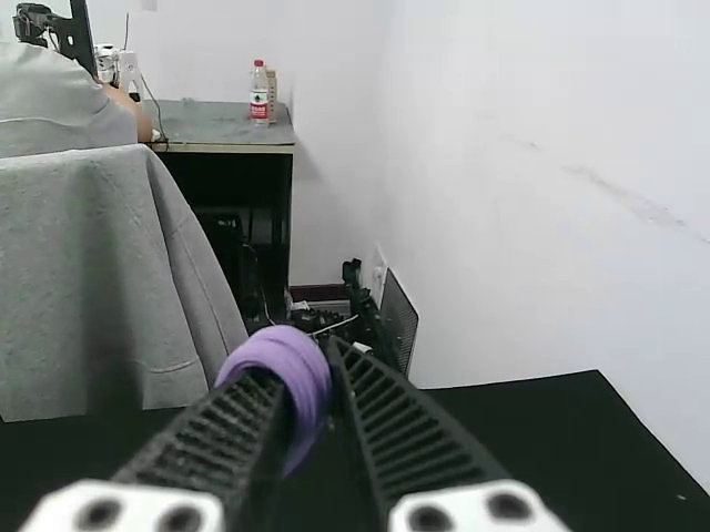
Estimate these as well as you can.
The point at x=624, y=388 appears at a camera distance of 25.5 inches.
The point at x=706, y=218 appears at a camera distance of 21.1 inches.
The point at x=274, y=134 appears at a camera distance of 68.6 inches.
